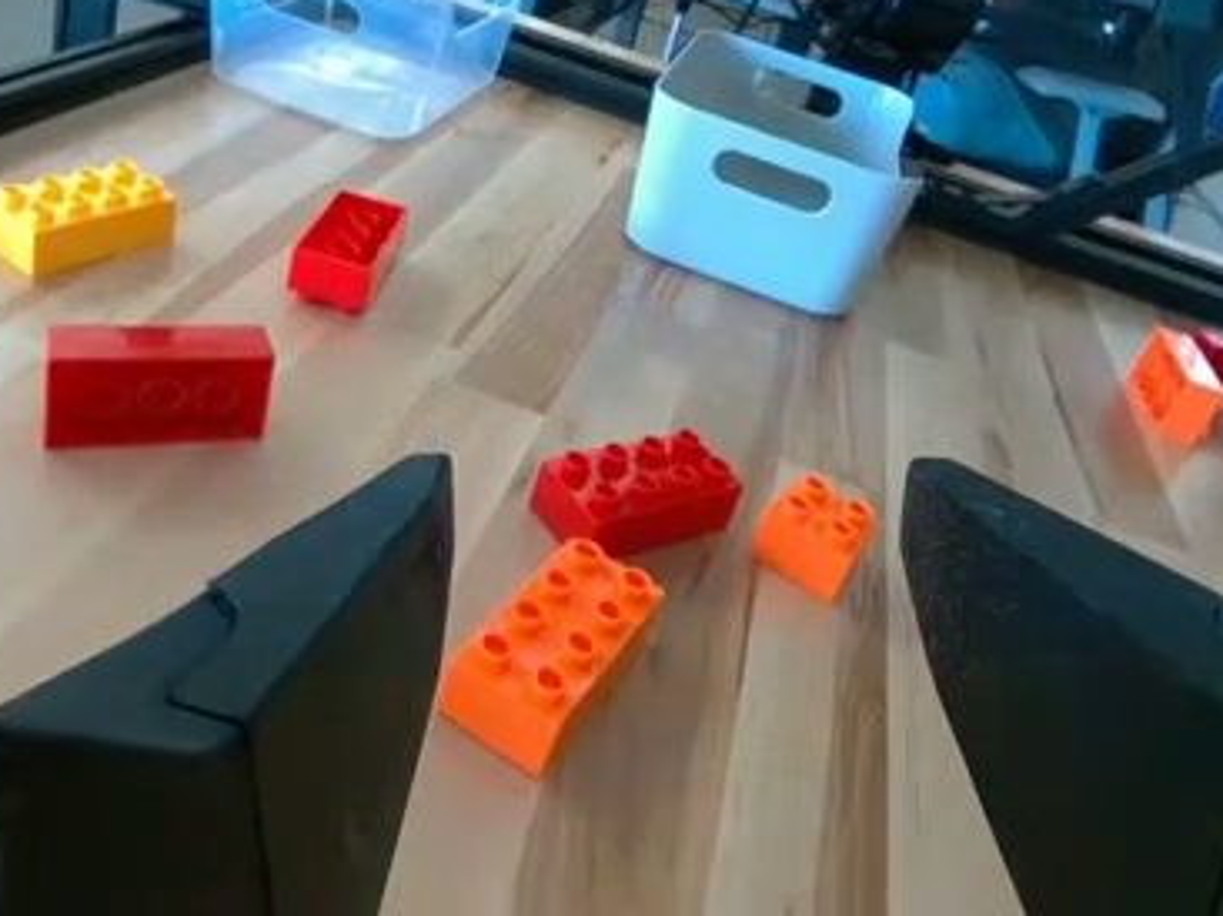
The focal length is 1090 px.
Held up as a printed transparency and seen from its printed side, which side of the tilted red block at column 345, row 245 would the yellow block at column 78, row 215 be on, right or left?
Left.

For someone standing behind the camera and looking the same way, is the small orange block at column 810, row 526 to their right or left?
Right.

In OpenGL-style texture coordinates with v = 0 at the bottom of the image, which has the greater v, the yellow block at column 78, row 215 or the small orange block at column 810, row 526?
The yellow block.

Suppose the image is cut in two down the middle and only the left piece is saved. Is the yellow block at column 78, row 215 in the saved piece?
Yes.

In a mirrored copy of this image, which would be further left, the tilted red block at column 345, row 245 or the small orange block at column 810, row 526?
The small orange block.

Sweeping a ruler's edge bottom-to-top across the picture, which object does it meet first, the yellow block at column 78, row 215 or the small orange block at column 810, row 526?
The small orange block.

